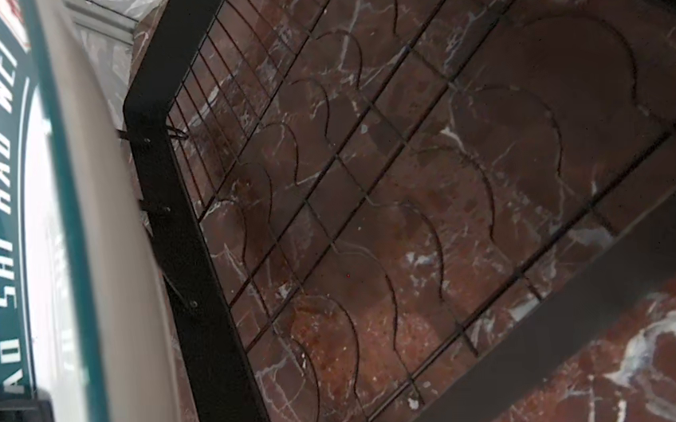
The z-distance from the camera to pixel (312, 131) is forty centimetres.
The z-distance from the camera to pixel (313, 409) is thirty-five centimetres.
distance from pixel (367, 251) to pixel (313, 409) is roughly ten centimetres
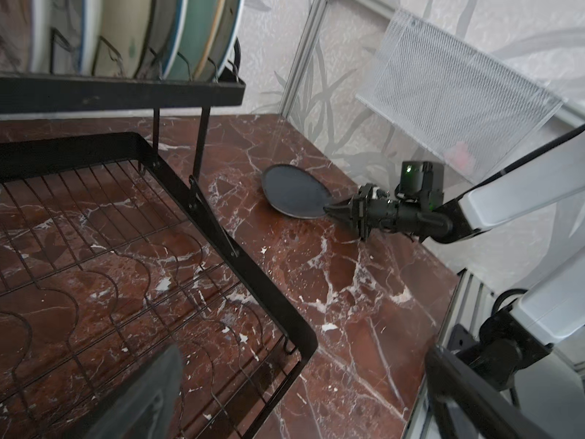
The z-distance from the camera to pixel (313, 399) is thirty-one centimetres.
The z-distance from the camera to pixel (76, 245) is thirty-two centimetres.
distance from pixel (130, 71) to pixel (536, 26) is roughly sixty-eight centimetres
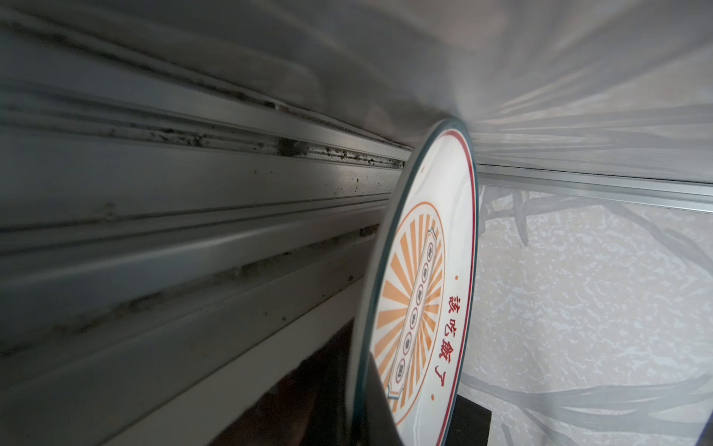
The z-distance from the camera to pixel (448, 327) is twenty-one centimetres.
The z-distance from the camera to pixel (582, 364) is forty-two centimetres.
distance from pixel (358, 362) to pixel (558, 339) is roughly fifty-three centimetres
